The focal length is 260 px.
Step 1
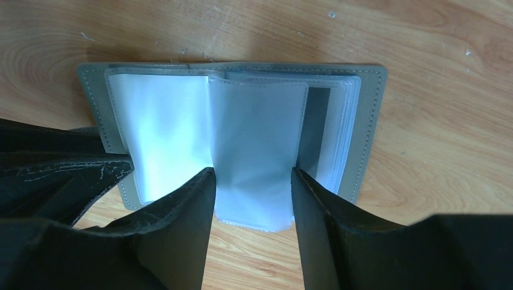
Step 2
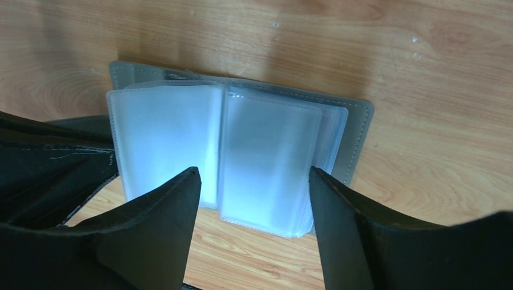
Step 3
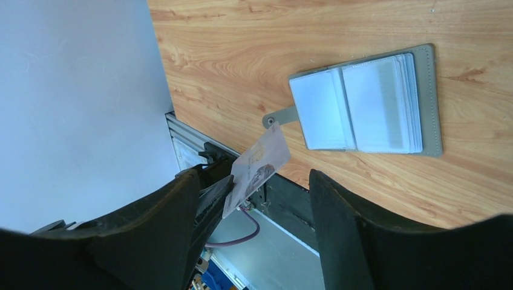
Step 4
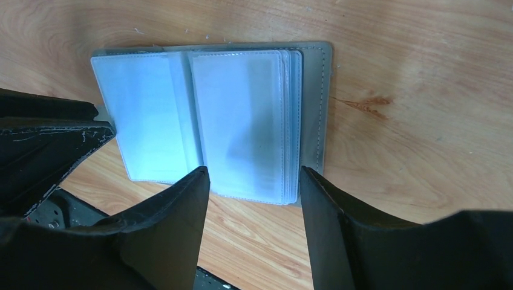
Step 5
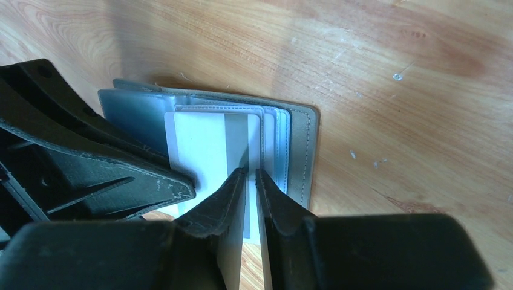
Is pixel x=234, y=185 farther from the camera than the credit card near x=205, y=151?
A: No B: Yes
A
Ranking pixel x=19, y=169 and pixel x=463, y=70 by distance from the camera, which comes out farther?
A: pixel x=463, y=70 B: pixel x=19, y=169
B
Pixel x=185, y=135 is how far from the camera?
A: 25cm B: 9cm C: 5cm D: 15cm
D
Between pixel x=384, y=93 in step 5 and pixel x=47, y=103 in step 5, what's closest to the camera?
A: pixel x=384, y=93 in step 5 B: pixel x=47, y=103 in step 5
A
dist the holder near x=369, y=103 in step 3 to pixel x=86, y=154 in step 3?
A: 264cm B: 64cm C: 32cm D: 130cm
B
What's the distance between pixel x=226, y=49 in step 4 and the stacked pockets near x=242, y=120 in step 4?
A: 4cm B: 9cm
A
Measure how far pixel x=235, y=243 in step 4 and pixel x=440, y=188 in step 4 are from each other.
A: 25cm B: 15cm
B
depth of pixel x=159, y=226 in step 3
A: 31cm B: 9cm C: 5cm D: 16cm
B
